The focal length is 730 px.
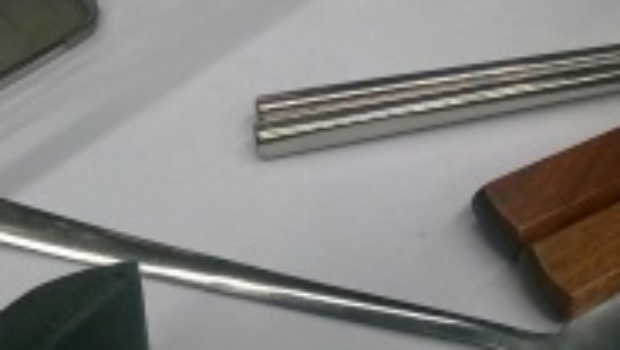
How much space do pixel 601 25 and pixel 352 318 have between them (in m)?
0.113

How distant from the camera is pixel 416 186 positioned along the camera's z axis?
16.2 centimetres

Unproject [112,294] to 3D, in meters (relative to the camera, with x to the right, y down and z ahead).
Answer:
(-0.020, 0.012, 0.079)

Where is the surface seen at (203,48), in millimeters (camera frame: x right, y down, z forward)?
(-26, -32, 198)

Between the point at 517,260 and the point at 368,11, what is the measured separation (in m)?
0.089

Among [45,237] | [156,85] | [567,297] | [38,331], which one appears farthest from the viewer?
[156,85]

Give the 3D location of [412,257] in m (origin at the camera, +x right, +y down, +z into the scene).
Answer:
(0.021, 0.017, 0.150)

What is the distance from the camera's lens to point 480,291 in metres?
0.143

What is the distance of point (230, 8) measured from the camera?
8.23 inches

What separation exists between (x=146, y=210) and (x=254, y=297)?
0.034 metres

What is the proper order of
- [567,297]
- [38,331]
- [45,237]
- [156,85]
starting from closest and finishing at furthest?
[38,331] < [567,297] < [45,237] < [156,85]

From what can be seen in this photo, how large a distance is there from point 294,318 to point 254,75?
7.1cm

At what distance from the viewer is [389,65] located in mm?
189

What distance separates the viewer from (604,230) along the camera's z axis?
13.6 centimetres

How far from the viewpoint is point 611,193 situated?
14.4cm

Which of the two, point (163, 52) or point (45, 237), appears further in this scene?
point (163, 52)

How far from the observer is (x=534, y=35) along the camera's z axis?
19.3cm

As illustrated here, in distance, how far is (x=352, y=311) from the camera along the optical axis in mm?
142

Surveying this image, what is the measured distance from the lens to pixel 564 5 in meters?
0.201

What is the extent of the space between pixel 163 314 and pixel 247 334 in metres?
0.017

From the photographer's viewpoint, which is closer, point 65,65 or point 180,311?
point 180,311

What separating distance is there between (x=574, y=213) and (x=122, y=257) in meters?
0.092
